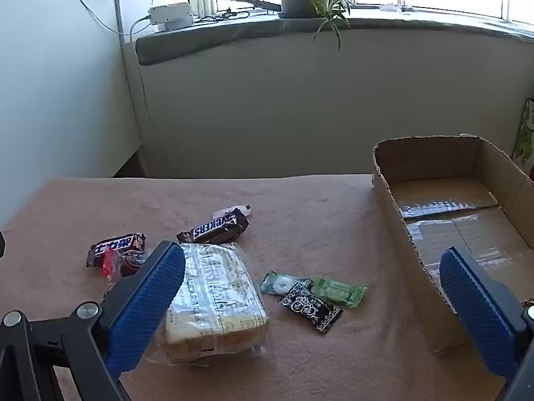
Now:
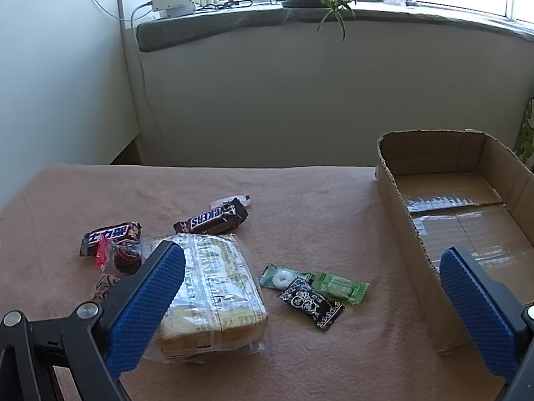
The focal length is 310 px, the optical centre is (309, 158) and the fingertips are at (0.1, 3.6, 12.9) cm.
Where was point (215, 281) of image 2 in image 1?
[217, 288]
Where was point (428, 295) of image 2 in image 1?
[424, 298]
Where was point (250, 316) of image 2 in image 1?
[251, 321]
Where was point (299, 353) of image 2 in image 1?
[300, 355]
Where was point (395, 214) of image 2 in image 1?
[391, 220]
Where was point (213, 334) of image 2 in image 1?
[216, 338]
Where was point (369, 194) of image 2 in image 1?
[367, 200]
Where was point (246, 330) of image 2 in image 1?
[247, 334]
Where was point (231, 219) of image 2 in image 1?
[232, 228]
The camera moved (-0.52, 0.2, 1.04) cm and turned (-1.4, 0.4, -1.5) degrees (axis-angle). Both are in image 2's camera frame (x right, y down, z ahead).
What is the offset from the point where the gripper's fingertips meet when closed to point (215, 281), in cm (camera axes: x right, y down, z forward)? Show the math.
Match in image 1: (217, 288)
Lens distortion: too large to triangulate
Estimated depth ≈ 20.6 cm
Right of the camera ≈ -6.8 cm
Down from the camera ≈ 9.0 cm
Offset = (right, down, depth) − fingertips = (-6.8, 9.0, 20.6) − (0.1, 3.6, 12.9) = (-6.9, 5.4, 7.7) cm
Between the fingers? no
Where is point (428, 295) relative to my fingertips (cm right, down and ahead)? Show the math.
Match in image 1: (424, 298)
Lens distortion: too large to triangulate
Estimated depth ≈ 20.5 cm
Right of the camera ≈ 9.0 cm
Down from the camera ≈ 10.4 cm
Offset = (right, down, depth) − fingertips = (9.0, 10.4, 20.5) − (0.1, 3.6, 12.9) = (8.9, 6.8, 7.6) cm
Between the fingers? no
